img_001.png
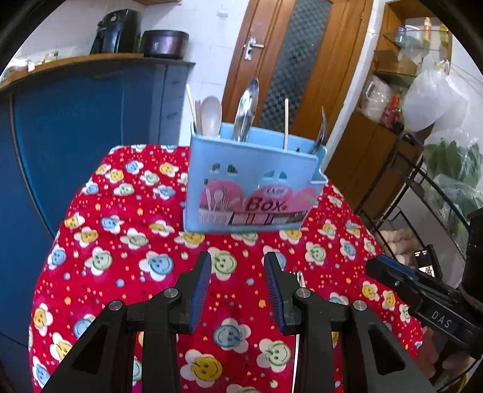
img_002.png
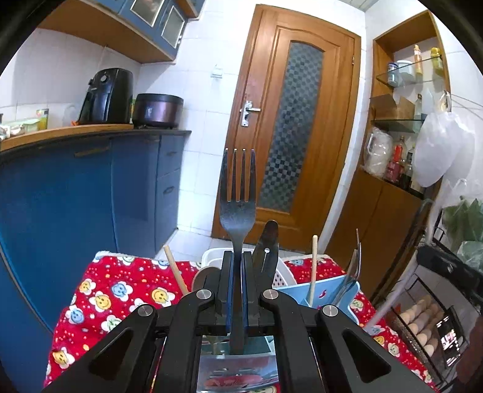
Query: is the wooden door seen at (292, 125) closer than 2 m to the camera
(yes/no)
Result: Yes
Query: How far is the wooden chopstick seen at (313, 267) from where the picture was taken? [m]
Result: 0.169 m
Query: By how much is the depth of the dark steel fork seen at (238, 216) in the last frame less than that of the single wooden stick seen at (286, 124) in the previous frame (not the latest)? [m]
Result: 0.121 m
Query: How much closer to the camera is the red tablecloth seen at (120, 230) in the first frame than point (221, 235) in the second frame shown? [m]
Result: 1.241 m
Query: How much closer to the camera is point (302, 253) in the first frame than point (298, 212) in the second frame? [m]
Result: 1.114 m
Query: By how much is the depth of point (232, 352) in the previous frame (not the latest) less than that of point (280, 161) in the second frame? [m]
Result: 1.138 m
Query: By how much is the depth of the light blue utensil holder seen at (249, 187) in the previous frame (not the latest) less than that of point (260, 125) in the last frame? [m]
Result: 0.979 m
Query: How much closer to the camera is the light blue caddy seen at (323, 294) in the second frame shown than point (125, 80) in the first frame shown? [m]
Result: 0.335 m
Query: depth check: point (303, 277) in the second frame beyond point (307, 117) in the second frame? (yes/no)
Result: No
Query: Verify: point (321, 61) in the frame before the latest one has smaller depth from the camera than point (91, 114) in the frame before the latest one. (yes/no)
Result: No
